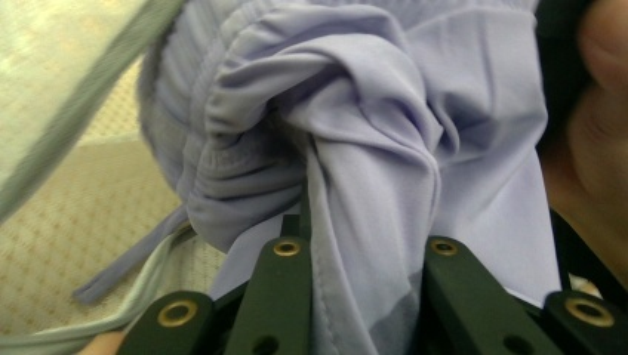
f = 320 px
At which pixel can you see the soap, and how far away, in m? no soap in view
